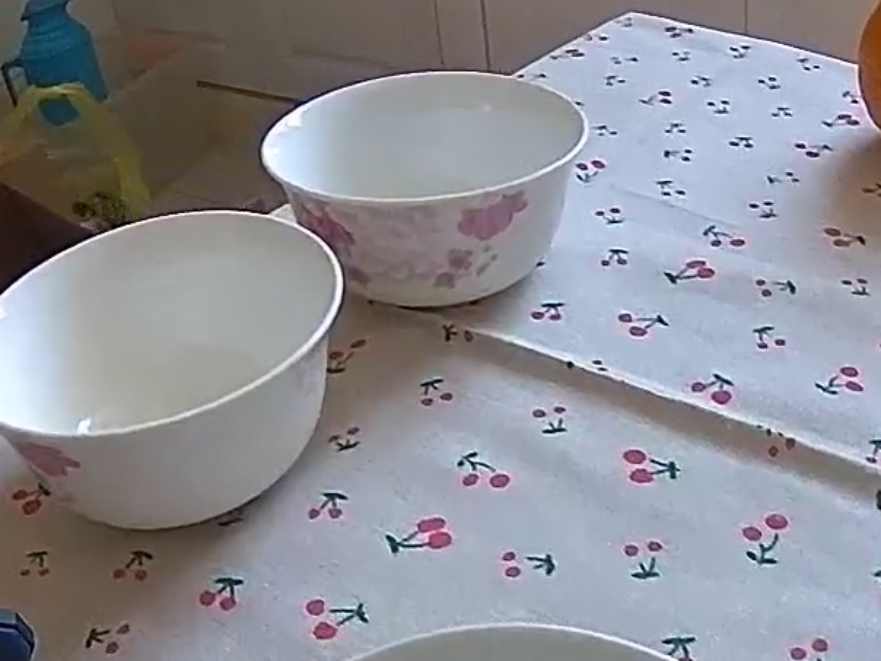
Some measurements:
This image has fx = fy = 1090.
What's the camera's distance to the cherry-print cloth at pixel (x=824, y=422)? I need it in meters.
0.315 m
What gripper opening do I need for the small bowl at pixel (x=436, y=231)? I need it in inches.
3.5 in
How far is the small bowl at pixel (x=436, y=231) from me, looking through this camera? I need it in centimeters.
33.0 cm
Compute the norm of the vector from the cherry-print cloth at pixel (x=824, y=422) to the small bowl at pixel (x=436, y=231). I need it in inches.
5.2 in
